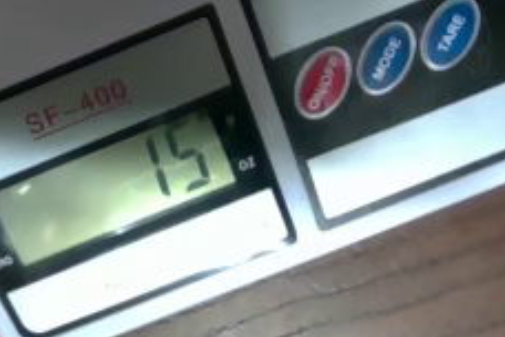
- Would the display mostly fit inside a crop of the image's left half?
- Yes
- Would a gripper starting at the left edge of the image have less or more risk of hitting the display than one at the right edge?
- More
